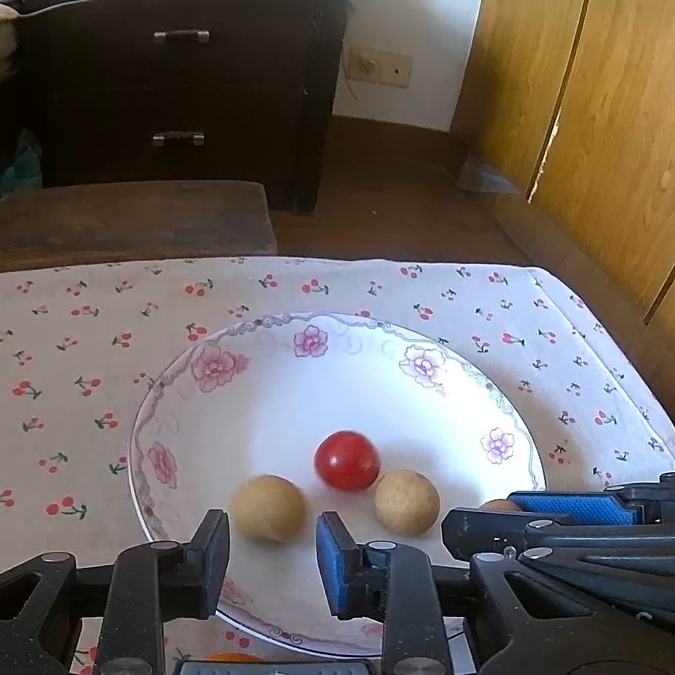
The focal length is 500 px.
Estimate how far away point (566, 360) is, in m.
0.311
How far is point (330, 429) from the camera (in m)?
0.245
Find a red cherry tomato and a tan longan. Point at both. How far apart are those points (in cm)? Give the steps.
Red cherry tomato: at (345, 461), depth ≈ 20.9 cm
Tan longan: at (268, 503), depth ≈ 19.4 cm
Offset in the image plane ≈ 3.6 cm
Depth offset = 20.9 - 19.4 = 1.5 cm
Distance = √(offset in the image plane² + depth offset²) = √(3.6² + 1.5²) = 3.9 cm
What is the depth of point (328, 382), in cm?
26.3
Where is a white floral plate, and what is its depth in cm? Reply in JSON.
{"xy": [245, 404], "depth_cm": 24.7}
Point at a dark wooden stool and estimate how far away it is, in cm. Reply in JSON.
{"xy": [86, 224], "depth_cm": 38.4}
